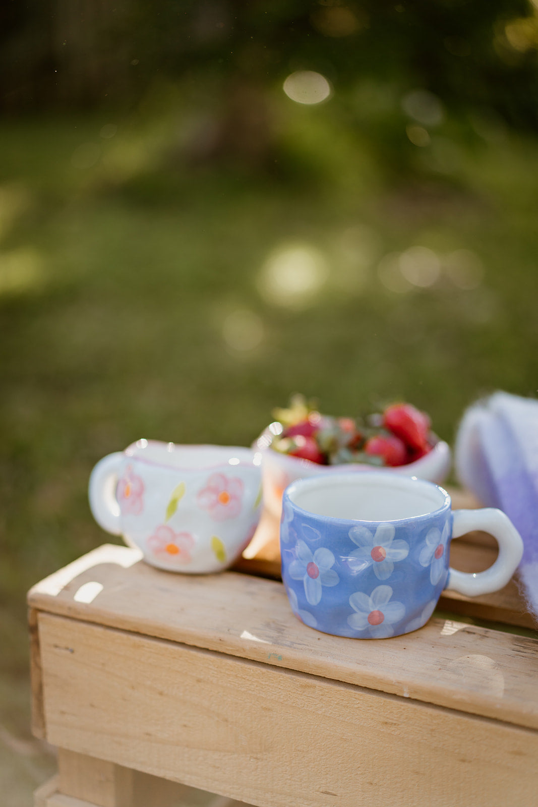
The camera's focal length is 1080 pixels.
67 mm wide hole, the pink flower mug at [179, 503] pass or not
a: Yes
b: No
b: No

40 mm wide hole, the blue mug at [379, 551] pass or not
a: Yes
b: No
b: No

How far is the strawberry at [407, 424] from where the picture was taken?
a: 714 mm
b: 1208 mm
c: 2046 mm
a: 714 mm

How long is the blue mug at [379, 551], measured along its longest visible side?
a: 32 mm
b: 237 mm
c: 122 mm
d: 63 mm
c: 122 mm

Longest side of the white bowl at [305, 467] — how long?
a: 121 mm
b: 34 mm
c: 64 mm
a: 121 mm

